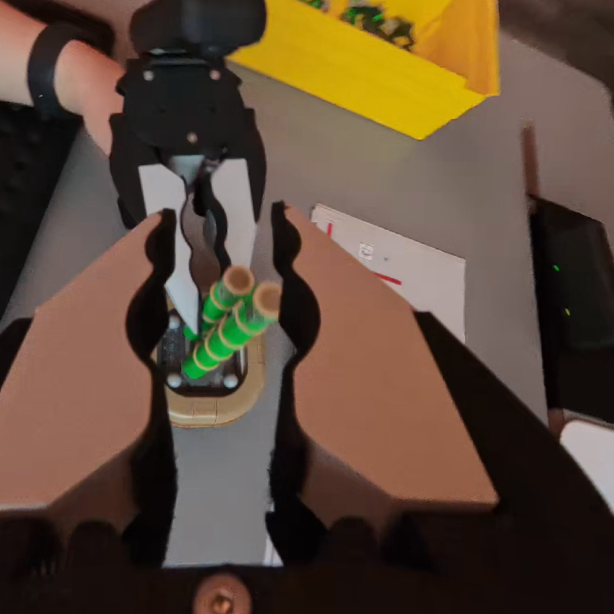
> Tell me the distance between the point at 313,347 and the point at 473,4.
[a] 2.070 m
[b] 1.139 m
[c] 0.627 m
[c] 0.627 m
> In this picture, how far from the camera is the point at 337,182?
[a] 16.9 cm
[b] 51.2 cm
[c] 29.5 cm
[b] 51.2 cm
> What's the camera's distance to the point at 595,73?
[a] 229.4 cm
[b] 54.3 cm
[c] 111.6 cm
[a] 229.4 cm
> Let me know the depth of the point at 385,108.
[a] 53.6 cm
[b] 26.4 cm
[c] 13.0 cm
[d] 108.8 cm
[a] 53.6 cm
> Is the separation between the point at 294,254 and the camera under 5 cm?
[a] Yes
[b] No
[b] No
